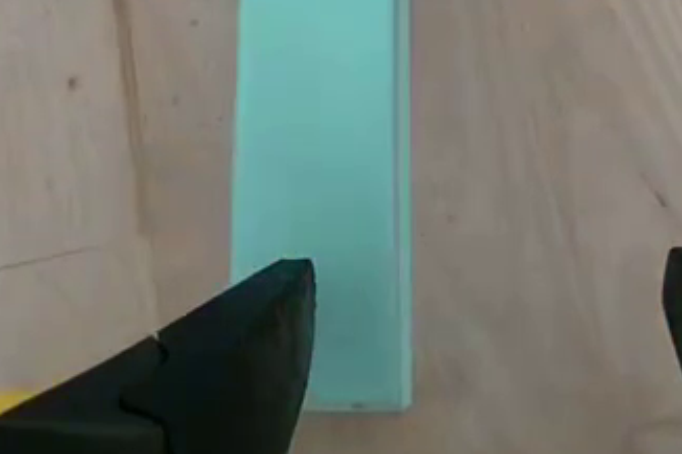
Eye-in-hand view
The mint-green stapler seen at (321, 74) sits 1.7 inches from the gripper's fingertips.
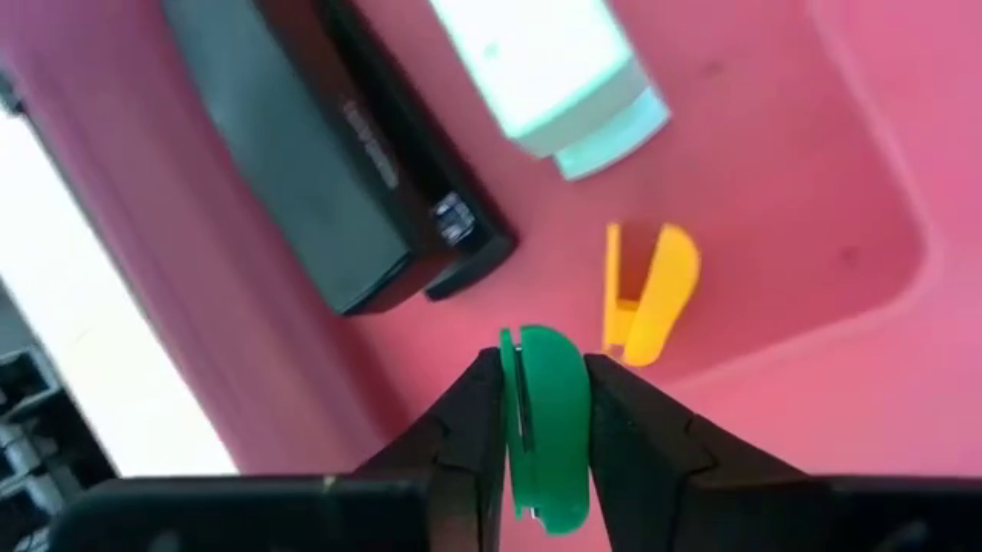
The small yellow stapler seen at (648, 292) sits 1.7 inches from the gripper's fingertips.
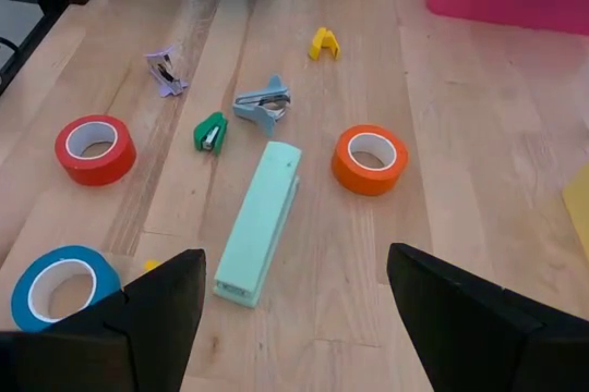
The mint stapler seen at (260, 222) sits 5.1 inches from the gripper's fingertips.
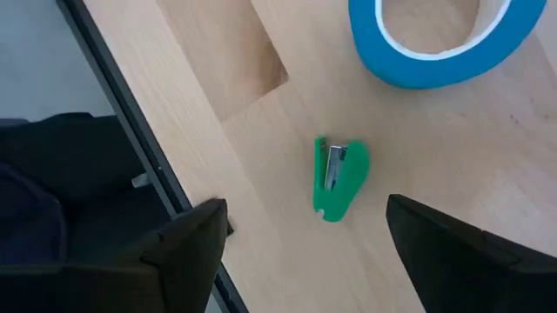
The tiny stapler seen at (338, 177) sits 1.1 inches from the gripper's fingertips.
